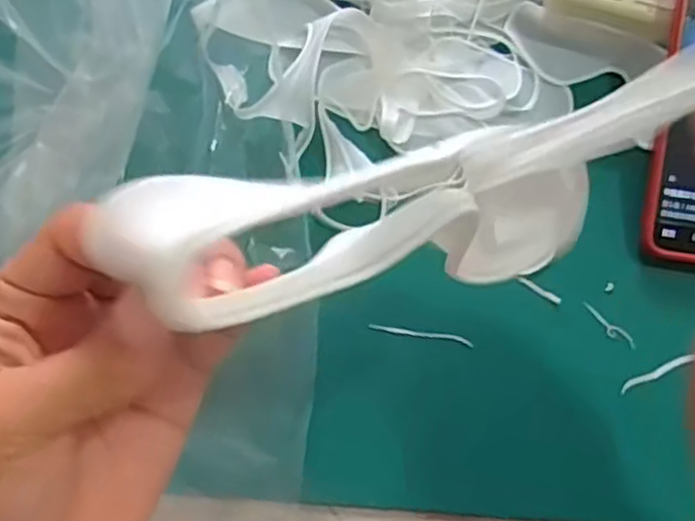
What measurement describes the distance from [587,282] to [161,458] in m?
0.208

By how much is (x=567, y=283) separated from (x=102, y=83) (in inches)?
8.96

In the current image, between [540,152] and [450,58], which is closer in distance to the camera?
[540,152]

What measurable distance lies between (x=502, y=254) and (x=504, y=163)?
3.7 cm

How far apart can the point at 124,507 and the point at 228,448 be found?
0.338 ft

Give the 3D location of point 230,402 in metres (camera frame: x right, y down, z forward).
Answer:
(-0.052, 0.063, 0.321)

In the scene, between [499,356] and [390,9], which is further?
[390,9]

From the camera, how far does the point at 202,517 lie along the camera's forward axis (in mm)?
297

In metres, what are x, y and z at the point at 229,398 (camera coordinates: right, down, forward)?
(-0.052, 0.061, 0.321)

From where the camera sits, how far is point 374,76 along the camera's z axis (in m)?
0.364

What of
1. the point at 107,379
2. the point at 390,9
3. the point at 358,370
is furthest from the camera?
the point at 390,9

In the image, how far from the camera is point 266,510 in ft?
0.992

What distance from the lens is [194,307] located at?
0.545 feet

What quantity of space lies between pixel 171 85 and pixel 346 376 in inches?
6.64

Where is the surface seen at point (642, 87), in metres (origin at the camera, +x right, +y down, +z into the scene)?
(0.080, -0.047, 0.194)

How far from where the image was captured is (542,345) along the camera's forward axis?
1.086 feet

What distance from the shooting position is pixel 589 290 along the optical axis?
33.4 centimetres

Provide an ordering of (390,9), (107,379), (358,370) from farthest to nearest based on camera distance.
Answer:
(390,9) → (358,370) → (107,379)

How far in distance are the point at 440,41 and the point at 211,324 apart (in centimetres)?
25.5

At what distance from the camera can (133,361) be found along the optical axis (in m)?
0.188

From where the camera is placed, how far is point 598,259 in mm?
337

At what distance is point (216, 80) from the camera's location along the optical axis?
372mm
